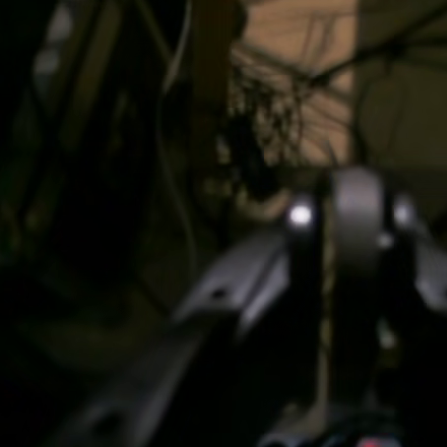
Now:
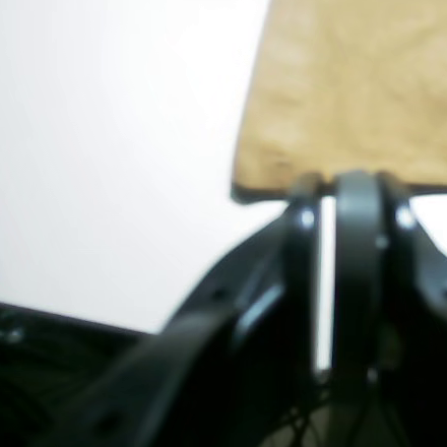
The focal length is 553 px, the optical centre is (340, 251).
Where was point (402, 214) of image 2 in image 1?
on the gripper
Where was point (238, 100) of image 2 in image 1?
out of view
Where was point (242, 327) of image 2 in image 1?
on the gripper
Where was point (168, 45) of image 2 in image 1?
out of view
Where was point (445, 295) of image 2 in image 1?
on the gripper
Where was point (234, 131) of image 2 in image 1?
out of view
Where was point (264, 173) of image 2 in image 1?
out of view
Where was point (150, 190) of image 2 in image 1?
out of view
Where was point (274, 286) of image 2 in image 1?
on the gripper
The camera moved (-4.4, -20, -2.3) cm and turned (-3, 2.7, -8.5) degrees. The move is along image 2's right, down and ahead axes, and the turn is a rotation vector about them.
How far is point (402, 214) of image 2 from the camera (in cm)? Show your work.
Match in image 1: it moves with the camera, so can't triangulate
Depth by eye ≈ 10.5 cm
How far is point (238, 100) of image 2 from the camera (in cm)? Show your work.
Match in image 1: out of view, so can't triangulate
Depth by eye ≈ 21.3 cm
